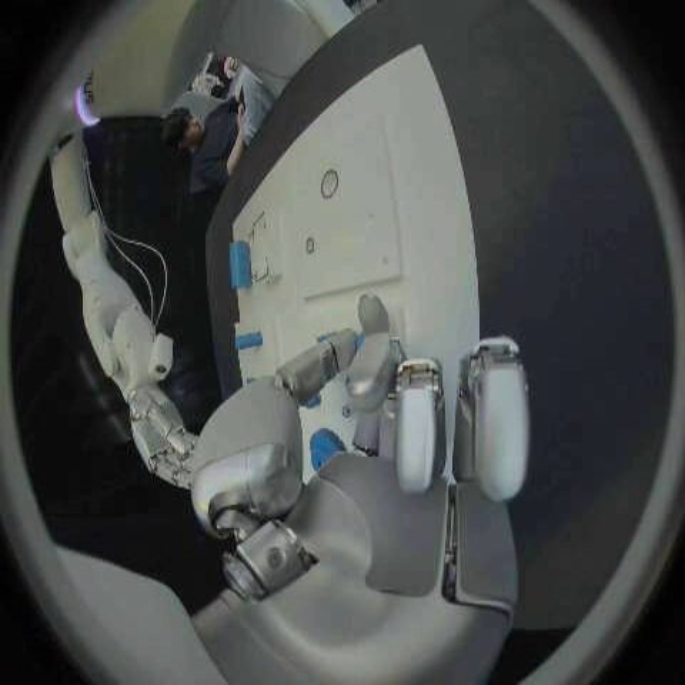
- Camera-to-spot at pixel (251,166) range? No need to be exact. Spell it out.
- Twenty-seven centimetres.
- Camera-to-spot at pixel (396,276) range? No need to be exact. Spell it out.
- Thirteen centimetres.
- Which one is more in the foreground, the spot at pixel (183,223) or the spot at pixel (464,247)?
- The spot at pixel (464,247).
